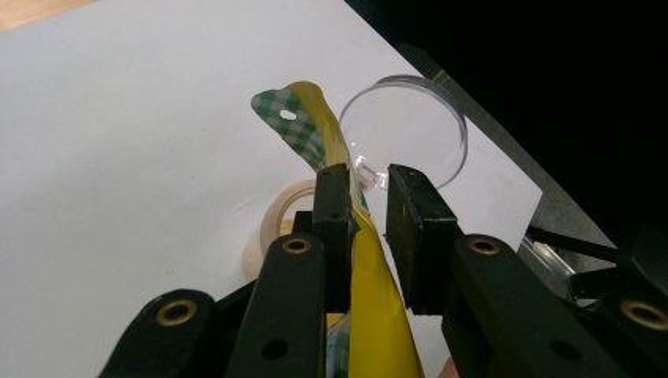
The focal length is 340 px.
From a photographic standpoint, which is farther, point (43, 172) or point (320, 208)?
point (43, 172)

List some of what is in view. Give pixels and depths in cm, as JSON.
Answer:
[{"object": "tape roll", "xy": [271, 226], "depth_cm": 21.4}, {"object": "bag", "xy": [367, 300], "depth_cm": 7.9}]

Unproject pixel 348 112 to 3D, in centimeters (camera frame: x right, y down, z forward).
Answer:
(0.9, -4.7, 20.9)

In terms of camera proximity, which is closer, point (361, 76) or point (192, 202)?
point (192, 202)

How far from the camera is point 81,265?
0.804 ft

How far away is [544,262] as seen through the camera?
1.32 m

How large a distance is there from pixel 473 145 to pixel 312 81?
0.23 m

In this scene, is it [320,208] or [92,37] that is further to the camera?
[92,37]

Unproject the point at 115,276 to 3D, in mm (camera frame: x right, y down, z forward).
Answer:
(-161, 64, 250)

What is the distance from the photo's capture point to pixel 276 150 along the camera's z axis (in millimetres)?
341

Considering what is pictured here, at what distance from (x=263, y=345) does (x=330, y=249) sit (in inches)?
1.30

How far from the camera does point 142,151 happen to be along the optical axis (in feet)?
0.96

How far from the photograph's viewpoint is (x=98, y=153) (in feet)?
0.91

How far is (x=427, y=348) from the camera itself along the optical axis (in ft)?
1.05

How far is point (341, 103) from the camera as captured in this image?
0.40 meters

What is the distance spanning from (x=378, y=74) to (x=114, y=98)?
294 millimetres

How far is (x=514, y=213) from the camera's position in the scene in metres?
0.43
